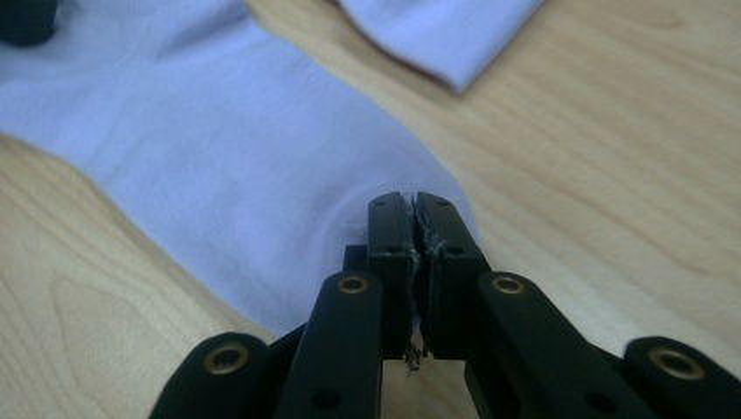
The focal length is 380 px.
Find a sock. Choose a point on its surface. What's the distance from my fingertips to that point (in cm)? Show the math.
Where the fingertips would meet: pixel (399, 231), depth ≈ 11.2 cm
Sock: pixel (238, 152), depth ≈ 10.9 cm
Ahead = object depth − fingertip depth = 10.9 − 11.2 = -0.3 cm
Right of the fingertips ≈ -4.6 cm
Down from the fingertips ≈ -2.3 cm
Distance = √(ahead² + right² + down²) = √((-0.3)² + (-4.6)² + (-2.3)²) = 5.2 cm
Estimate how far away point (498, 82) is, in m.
0.143
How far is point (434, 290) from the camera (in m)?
0.076
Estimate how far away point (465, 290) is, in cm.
7.4
